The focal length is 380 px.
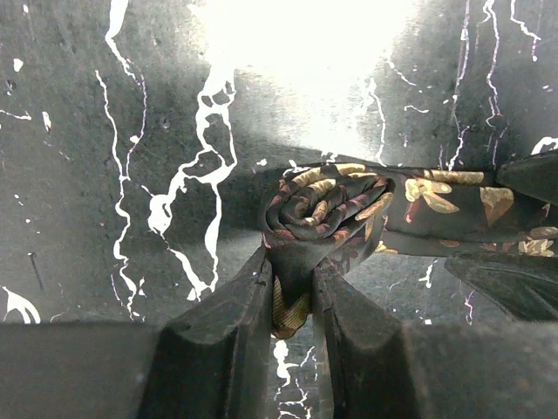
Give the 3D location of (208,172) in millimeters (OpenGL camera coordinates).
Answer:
(-34, 18, -189)

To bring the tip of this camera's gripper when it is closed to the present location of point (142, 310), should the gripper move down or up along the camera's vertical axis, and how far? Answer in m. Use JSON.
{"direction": "down", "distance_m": 0.036}

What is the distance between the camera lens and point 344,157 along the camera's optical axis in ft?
0.64

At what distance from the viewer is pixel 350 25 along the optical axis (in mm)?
175

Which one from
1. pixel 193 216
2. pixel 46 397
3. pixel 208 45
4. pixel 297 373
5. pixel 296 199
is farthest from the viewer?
pixel 297 373

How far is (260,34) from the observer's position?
171 mm

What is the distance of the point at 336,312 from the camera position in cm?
8.3

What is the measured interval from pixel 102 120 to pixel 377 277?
0.551ft

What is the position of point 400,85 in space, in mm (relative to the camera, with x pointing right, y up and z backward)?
(61, 62, -187)

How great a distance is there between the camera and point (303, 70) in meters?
0.18

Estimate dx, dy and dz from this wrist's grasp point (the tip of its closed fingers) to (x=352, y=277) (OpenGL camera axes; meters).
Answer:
(0.039, -0.021, -0.071)

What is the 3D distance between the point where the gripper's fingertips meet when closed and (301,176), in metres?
0.04

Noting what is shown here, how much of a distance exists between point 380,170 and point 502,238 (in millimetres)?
90

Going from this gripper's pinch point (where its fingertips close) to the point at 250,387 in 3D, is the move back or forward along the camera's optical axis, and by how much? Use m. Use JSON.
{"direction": "back", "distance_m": 0.084}

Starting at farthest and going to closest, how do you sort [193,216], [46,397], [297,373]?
[297,373]
[193,216]
[46,397]

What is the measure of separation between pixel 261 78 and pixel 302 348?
0.16 m

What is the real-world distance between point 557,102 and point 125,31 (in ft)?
0.74

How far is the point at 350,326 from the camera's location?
0.07 metres

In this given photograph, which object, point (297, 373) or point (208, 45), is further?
point (297, 373)

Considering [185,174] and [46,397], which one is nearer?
[46,397]

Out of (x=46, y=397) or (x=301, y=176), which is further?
(x=301, y=176)

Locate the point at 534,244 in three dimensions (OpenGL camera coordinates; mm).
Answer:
(153, -21, -217)

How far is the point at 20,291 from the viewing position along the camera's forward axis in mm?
196

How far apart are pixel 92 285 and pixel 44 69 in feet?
0.34

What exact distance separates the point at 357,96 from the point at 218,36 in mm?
71

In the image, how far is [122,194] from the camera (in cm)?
18.6

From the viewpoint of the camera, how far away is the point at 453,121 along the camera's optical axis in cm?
19.7
